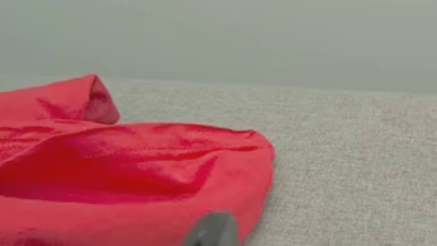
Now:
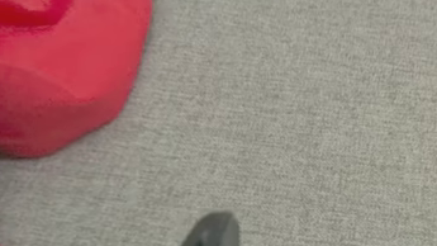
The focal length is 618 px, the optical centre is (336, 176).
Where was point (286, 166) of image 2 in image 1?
out of view
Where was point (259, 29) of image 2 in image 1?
[364, 191]
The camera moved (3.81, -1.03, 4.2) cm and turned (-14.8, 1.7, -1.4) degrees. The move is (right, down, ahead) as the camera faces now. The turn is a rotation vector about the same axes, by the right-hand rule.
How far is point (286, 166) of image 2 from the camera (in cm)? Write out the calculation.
Match in image 1: out of view, so can't triangulate
Depth ≈ 20.9 cm
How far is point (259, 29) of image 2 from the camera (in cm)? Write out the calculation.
Match in image 1: (364, 191)
Lens distortion: small
With the camera's turn undone = (364, 191) rotated by (14.8, -1.7, 1.4) degrees = (348, 29)
Parallax in x = 348 - 259 = 89 px
Pixels from centre = 348 - 336 = 12 px
Depth = (focal length · move right - pixels from centre · move ahead) / parallax = (618 · 3.81 - 12 · 4.2) / 89 = (2354.58 - 50.4) / 89 = 2304.18 / 89 = 25.9 cm
